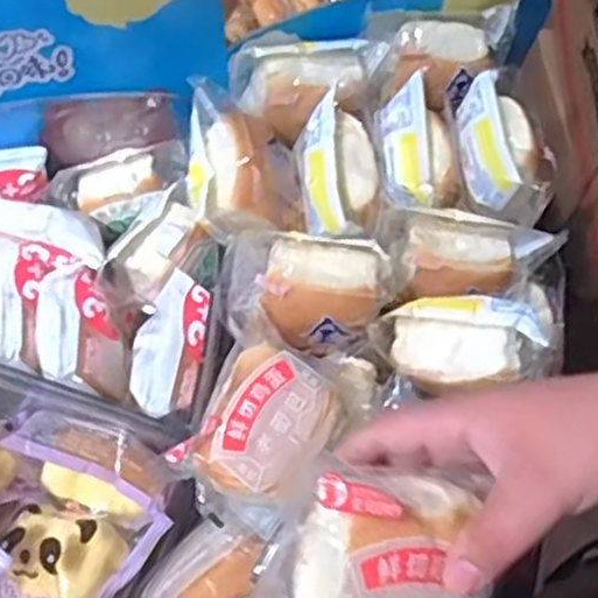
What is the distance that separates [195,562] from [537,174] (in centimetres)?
33.5

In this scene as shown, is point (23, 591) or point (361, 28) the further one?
point (361, 28)

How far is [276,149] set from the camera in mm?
575

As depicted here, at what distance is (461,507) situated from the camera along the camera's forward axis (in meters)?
0.387

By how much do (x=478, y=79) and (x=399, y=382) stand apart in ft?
0.800

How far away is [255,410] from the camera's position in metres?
0.485

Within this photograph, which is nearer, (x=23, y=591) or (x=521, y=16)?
(x=23, y=591)

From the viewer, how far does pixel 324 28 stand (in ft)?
1.978

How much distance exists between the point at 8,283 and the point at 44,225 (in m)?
0.050

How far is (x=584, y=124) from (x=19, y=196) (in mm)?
671

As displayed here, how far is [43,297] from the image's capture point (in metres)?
0.579

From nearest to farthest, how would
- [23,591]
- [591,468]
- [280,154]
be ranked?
[591,468] < [23,591] < [280,154]

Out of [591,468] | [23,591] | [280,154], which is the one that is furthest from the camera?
[280,154]

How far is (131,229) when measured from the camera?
24.38 inches

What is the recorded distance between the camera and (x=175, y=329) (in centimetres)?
56.9

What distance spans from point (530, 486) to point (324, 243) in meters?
0.229

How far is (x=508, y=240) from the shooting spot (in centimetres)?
59.2

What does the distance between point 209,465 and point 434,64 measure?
0.333 m

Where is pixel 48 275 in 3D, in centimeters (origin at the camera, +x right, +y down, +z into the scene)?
(-17.6, -1.6, 58.6)

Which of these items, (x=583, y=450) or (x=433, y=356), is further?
(x=433, y=356)

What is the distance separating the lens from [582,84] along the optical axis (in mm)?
999

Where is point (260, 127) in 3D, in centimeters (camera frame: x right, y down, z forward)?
(-2.6, -11.7, 56.8)

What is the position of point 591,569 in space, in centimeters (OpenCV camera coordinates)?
(16.8, 15.5, 51.5)
